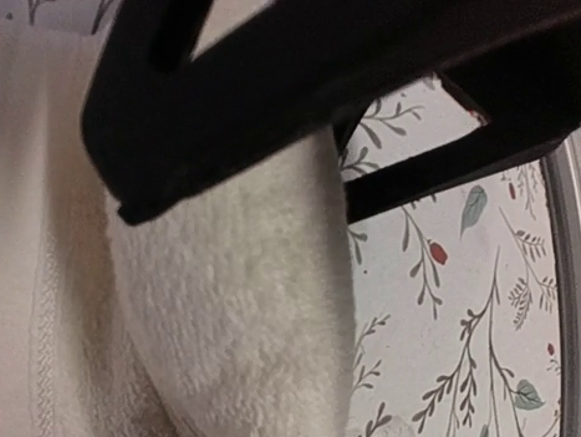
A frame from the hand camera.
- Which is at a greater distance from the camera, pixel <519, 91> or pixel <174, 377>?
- Pixel <519, 91>.
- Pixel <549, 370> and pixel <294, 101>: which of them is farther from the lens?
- Pixel <549, 370>.
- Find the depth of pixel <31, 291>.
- 89 mm.
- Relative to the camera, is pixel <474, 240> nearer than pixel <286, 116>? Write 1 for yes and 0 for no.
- 0
